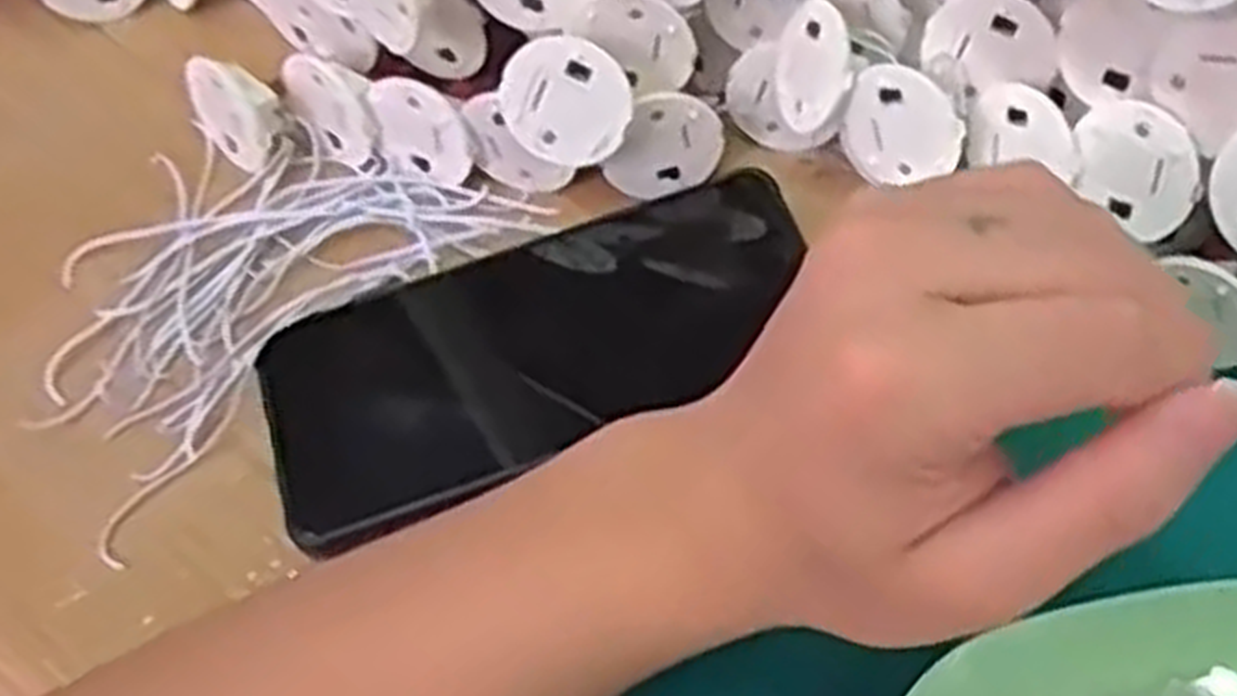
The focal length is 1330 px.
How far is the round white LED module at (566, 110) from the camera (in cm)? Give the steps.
Endpoints: (499, 101), (634, 101)
Physical span ~ 4.0 cm
Apparent span = 634 - 499 = 135 px
Depth = focal length * physical span / apparent span = 1330 * 4.0 / 135 = 39.4 cm
